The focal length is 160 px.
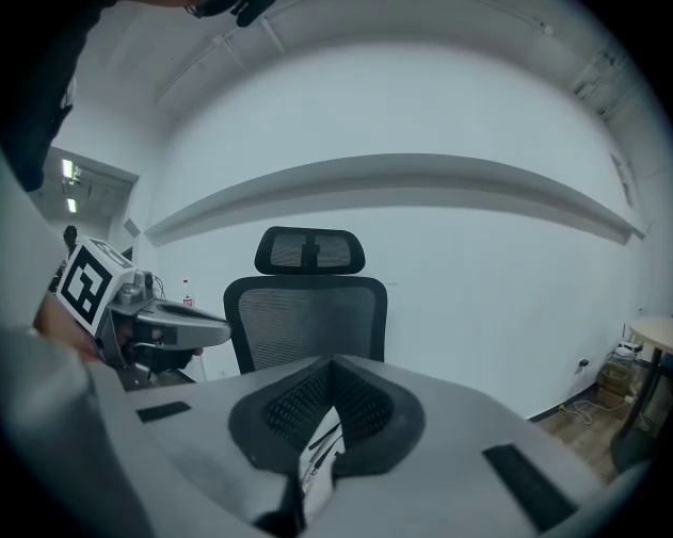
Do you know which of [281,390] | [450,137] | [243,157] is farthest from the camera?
[243,157]

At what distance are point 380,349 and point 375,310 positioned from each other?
13.8 cm

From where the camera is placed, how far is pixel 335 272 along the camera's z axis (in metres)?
0.546

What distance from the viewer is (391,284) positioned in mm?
588

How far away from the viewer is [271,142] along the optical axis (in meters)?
0.591

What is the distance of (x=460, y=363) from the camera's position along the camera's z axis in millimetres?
525

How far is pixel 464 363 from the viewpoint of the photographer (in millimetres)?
520

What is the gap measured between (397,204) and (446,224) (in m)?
0.209

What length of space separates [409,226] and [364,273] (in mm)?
251

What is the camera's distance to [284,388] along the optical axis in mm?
65

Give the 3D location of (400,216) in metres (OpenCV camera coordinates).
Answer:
(0.247, -0.202, 0.583)

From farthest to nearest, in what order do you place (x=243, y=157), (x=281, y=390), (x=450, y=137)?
(x=243, y=157)
(x=450, y=137)
(x=281, y=390)

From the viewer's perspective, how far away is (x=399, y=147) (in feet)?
1.574

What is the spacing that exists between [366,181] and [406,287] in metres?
0.453

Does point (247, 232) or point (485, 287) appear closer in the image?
point (485, 287)

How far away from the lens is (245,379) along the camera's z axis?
0.063m

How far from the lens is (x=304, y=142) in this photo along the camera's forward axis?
55.4cm

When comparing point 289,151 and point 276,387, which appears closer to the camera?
point 276,387

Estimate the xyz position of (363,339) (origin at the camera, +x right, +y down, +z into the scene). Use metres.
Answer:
(0.089, 0.236, 0.510)

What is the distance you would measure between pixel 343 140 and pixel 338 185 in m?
0.184

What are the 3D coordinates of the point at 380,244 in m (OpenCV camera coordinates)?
(0.168, -0.094, 0.602)

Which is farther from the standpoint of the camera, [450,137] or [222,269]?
[222,269]

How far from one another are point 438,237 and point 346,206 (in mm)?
384
